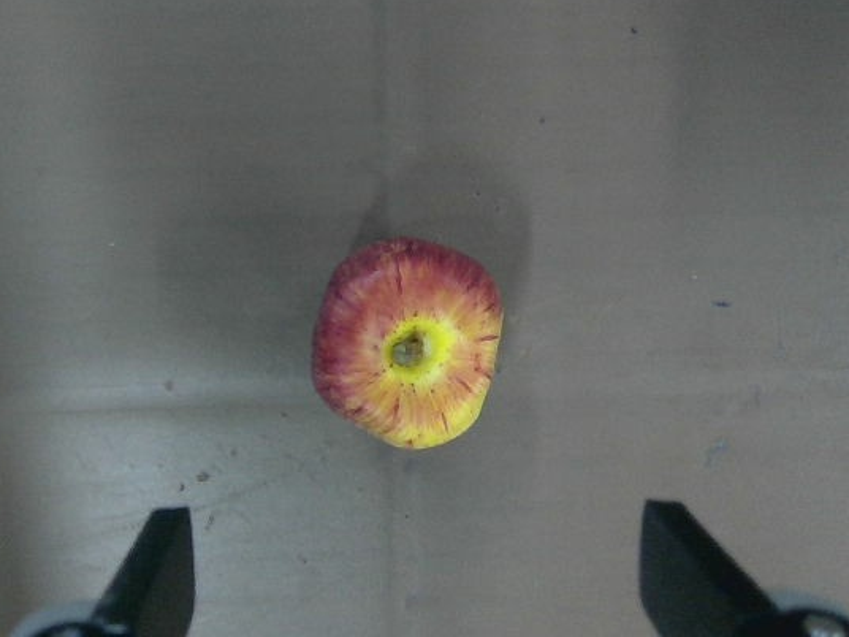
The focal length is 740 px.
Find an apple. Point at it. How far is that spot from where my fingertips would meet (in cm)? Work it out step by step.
Where the fingertips would meet: pixel (412, 524), depth ≈ 16.0 cm
Apple: pixel (409, 324), depth ≈ 23.6 cm
Ahead = object depth - fingertip depth = 23.6 - 16.0 = 7.6 cm
Right of the fingertips ≈ 0.5 cm
Down from the fingertips ≈ -3.7 cm
Straight-line distance = √(ahead² + right² + down²) = √(7.6² + 0.5² + (-3.7)²) = 8.5 cm
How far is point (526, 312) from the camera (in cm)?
29.4
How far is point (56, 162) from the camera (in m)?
0.287
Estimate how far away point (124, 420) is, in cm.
29.8
